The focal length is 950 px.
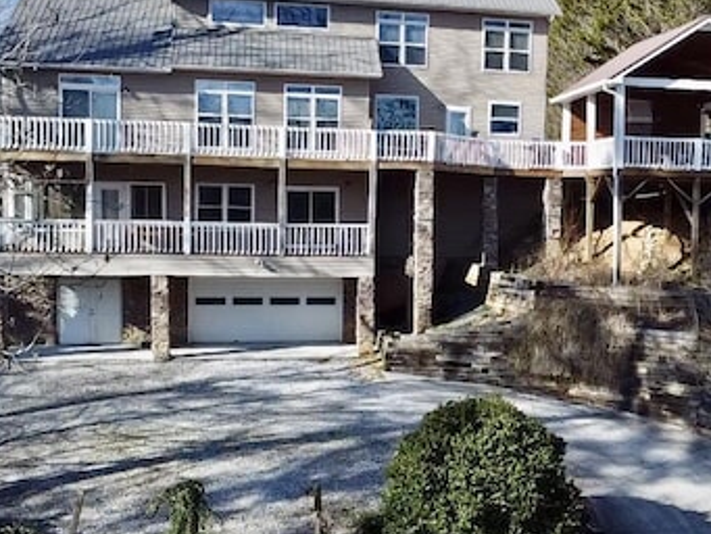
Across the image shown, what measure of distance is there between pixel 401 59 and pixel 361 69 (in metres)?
1.95

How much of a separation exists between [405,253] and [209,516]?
14.5m

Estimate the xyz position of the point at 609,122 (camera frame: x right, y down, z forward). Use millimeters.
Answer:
(6792, -3894, 24899)

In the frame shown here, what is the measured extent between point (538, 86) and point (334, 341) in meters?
8.89

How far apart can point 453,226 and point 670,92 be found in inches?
266

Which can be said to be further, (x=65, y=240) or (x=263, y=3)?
(x=263, y=3)

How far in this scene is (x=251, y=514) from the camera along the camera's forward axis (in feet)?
38.6

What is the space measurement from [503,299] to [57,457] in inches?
411

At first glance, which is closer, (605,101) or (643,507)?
(643,507)

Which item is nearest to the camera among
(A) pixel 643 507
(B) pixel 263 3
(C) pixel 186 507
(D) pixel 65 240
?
(C) pixel 186 507

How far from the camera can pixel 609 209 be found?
2466cm

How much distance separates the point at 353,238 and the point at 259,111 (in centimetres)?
454

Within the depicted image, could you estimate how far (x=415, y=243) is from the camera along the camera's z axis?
852 inches

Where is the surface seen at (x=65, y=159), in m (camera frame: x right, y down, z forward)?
(-6.13, -2.29, 21.37)

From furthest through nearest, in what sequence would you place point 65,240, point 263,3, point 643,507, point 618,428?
point 263,3 > point 65,240 > point 618,428 > point 643,507

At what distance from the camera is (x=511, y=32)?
2545cm

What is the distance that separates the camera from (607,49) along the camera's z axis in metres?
27.6

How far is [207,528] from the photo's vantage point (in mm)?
11089

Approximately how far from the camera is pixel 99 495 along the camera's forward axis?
1245 cm

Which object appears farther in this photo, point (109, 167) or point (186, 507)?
point (109, 167)

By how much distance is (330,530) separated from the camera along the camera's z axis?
11.1m

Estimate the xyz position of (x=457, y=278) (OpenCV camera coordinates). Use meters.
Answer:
(2.63, 0.29, 24.33)

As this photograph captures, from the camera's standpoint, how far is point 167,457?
14.1m
